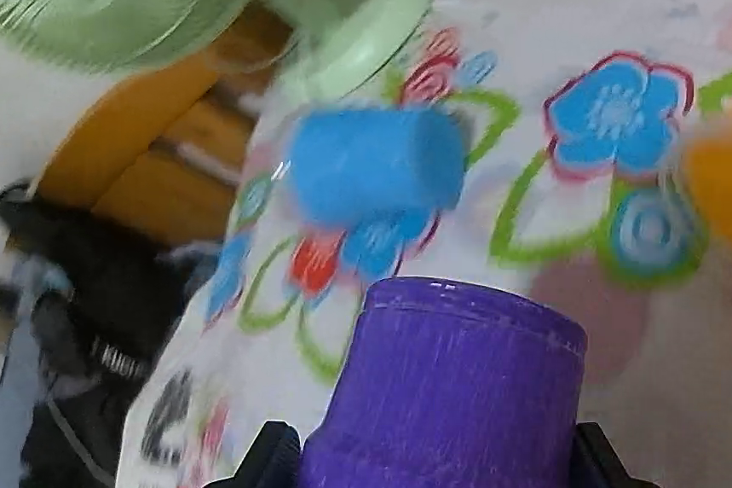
(1) If the robot kept only the right half of the image, would the part of the floral cloth @ (573, 43) still be visible?
Solution: yes
(2) To drag the floral cloth @ (573, 43) toward the centre of the photo, which way should it be pulled, right or left?
Solution: left
